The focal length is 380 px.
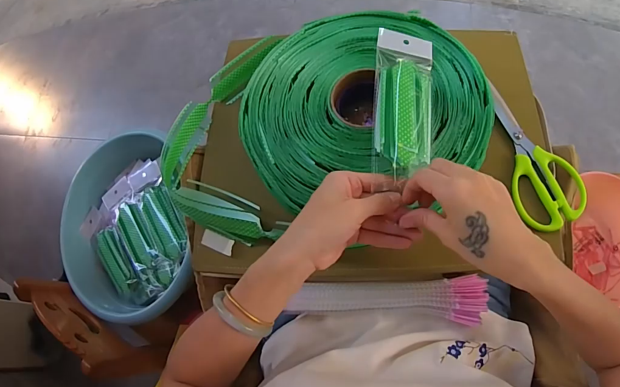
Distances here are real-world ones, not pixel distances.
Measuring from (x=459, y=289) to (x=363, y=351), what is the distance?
0.130 meters

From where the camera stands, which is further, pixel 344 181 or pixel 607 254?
pixel 607 254

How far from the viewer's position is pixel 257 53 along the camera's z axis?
0.489 meters

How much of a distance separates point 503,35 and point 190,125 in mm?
475

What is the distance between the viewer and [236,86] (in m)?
0.500

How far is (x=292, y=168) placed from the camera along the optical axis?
0.405 metres

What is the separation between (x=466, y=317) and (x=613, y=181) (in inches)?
20.52

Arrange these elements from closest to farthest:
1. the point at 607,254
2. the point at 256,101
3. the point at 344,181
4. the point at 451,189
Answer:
1. the point at 451,189
2. the point at 344,181
3. the point at 256,101
4. the point at 607,254

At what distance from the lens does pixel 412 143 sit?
0.354m

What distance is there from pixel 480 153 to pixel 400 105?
0.101m

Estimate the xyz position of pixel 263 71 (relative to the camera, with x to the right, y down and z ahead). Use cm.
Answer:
(-6.3, -15.1, 45.2)

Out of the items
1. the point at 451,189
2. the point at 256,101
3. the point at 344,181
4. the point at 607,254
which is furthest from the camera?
the point at 607,254

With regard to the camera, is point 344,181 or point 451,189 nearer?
point 451,189

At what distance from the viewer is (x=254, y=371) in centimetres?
42.3

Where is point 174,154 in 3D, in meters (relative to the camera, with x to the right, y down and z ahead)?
(-0.180, -0.047, 0.468)

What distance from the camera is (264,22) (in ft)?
3.816

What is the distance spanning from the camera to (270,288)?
0.309 metres

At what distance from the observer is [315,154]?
40.6 cm

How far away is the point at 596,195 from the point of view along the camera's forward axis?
58.1 cm

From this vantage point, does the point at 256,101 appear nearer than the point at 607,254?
Yes

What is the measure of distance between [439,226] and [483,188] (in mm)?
51

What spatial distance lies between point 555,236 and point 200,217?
0.433 m

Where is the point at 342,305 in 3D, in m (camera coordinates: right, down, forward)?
(0.031, 0.120, 0.390)
